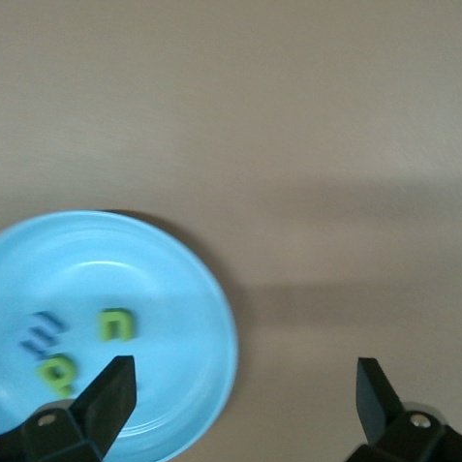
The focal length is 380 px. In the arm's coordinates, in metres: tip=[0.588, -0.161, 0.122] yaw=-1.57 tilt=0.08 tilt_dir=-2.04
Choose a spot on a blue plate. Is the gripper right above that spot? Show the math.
Blue plate: pixel (178, 320)
Where the gripper would land: (244, 297)
Error right in the picture ≈ -0.050 m
Error up in the picture ≈ -0.015 m
Picture right, in the arm's axes = (cos(yaw), sin(yaw)) = (cos(-1.57), sin(-1.57)) = (0.001, -1.000)
Picture up, in the arm's axes = (-sin(yaw), cos(yaw)) = (1.000, 0.001)
Move = error right * picture right + error up * picture up = -0.050 * (0.001, -1.000) + (-0.015) * (1.000, 0.001) = (-0.015, 0.050) m
Target = tip + move = (0.588, -0.161) + (-0.015, 0.050) = (0.573, -0.111) m
Length of the move = sqrt((-0.015)^2 + 0.050^2) = 0.052 m
Lined up (within 0.02 m)? 0.052 >= 0.02, so no
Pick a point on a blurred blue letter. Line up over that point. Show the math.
Blurred blue letter: pixel (39, 333)
Where the gripper would land: (244, 297)
Error right in the picture ≈ -0.151 m
Error up in the picture ≈ -0.020 m
Picture right, in the arm's axes = (cos(yaw), sin(yaw)) = (cos(-1.57), sin(-1.57)) = (0.001, -1.000)
Picture up, in the arm's axes = (-sin(yaw), cos(yaw)) = (1.000, 0.001)
Move = error right * picture right + error up * picture up = -0.151 * (0.001, -1.000) + (-0.020) * (1.000, 0.001) = (-0.020, 0.151) m
Target = tip + move = (0.588, -0.161) + (-0.020, 0.151) = (0.568, -0.010) m
Length of the move = sqrt((-0.020)^2 + 0.151^2) = 0.152 m
Already lined up (within 0.02 m)? 0.152 >= 0.02, so no
